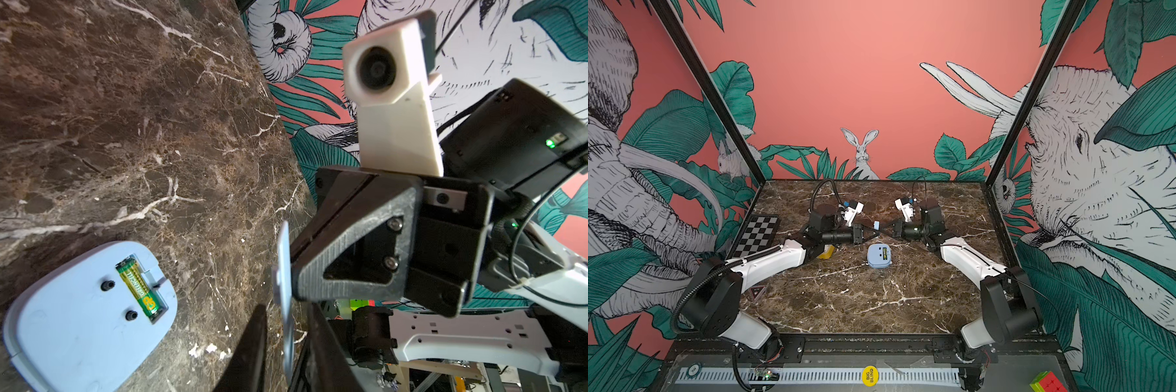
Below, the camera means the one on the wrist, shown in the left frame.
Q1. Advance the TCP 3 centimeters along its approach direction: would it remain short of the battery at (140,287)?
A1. Yes

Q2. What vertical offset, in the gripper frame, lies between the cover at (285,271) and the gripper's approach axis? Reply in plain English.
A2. Roughly 2.4 centimeters up.

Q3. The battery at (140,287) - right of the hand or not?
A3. No

